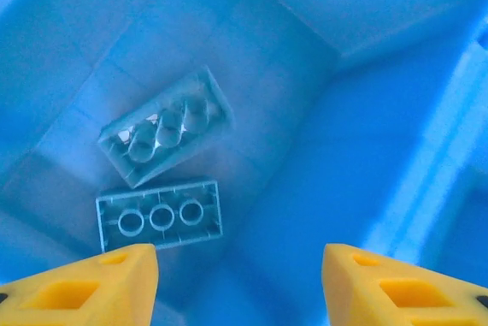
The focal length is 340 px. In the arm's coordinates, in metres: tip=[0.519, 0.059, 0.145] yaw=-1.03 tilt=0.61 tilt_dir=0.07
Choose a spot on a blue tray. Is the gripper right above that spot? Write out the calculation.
Blue tray: pixel (367, 16)
Spot straight below the gripper: (187, 215)
Error right in the image: about 0.097 m
Error up in the image: about 0.112 m
Image right, in the arm's axes = (cos(yaw), sin(yaw)) = (cos(-1.03), sin(-1.03)) = (0.515, -0.857)
Image up, in the arm's axes = (-sin(yaw), cos(yaw)) = (0.857, 0.515)
Move = error right * image right + error up * image up = 0.097 * (0.515, -0.857) + 0.112 * (0.857, 0.515) = (0.146, -0.025) m
Target = tip + move = (0.519, 0.059) + (0.146, -0.025) = (0.665, 0.034) m
Distance to move = sqrt(0.146^2 + (-0.025)^2) = 0.148 m
Lined up (within 0.02 m)? 0.148 >= 0.02, so no
